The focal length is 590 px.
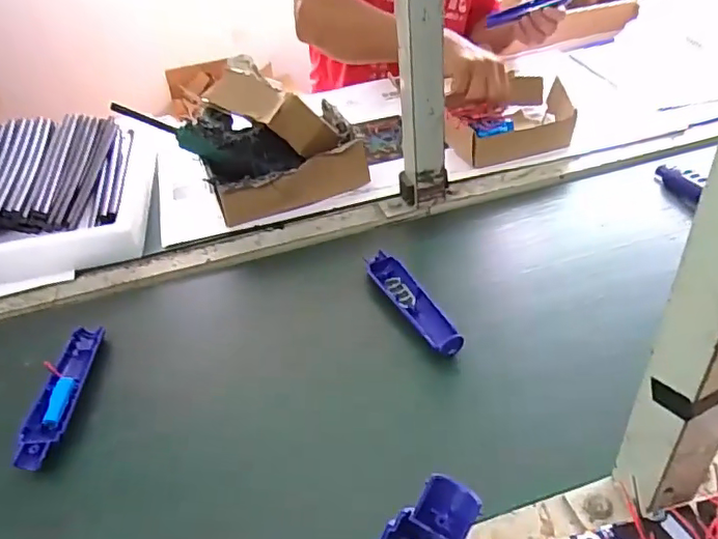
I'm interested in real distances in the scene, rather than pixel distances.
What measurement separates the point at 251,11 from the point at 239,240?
1830mm

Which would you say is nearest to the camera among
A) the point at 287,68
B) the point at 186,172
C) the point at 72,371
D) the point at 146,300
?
the point at 72,371

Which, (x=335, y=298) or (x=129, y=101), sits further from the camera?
(x=129, y=101)

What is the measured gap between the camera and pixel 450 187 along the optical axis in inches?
31.15

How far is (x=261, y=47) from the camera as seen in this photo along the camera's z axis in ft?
7.54

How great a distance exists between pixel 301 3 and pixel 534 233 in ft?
1.71

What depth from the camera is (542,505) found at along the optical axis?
43.9cm

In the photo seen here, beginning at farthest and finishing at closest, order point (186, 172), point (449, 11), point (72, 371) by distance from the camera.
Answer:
point (449, 11)
point (186, 172)
point (72, 371)

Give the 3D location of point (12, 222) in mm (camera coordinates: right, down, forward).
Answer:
(-449, -61, 764)

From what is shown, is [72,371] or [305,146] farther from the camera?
[305,146]

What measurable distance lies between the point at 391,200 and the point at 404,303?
19.6 cm

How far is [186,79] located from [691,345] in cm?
217.1

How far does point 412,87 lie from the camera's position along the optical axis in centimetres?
66.9

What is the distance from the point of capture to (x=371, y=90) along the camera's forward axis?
41.56 inches

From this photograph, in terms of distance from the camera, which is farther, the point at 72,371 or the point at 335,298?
the point at 335,298

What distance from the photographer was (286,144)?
2.565 ft

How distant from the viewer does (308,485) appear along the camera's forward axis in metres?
0.68

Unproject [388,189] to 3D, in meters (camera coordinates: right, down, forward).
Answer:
(0.040, -0.109, 0.799)

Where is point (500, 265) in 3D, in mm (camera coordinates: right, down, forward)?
(164, -4, 684)

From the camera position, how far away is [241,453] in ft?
2.12

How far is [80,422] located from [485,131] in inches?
23.42

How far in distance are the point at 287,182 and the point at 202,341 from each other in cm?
22.7

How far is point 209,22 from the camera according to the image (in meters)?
2.30
